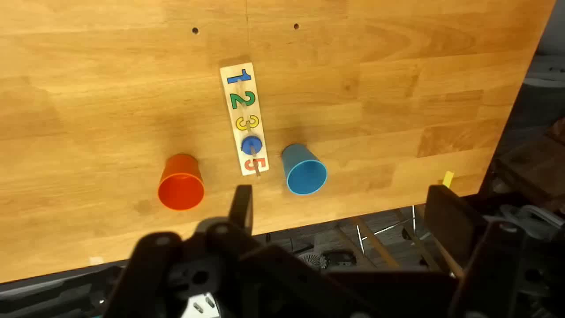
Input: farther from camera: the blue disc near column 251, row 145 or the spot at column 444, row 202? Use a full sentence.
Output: From the camera's viewpoint, the farther of the blue disc near column 251, row 145 and the spot at column 444, row 202 is the blue disc near column 251, row 145.
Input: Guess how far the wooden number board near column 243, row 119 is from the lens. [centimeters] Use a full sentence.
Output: The wooden number board near column 243, row 119 lies at roughly 58.0 cm from the camera.
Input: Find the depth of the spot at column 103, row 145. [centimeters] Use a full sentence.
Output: The depth of the spot at column 103, row 145 is 54.6 cm.
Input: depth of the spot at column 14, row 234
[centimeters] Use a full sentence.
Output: The spot at column 14, row 234 has a depth from the camera of 58.8 cm.
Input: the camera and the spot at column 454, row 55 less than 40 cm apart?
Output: No
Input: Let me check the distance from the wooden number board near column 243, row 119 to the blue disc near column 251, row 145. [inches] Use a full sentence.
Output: Going straight from the wooden number board near column 243, row 119 to the blue disc near column 251, row 145 covers 2.0 in.
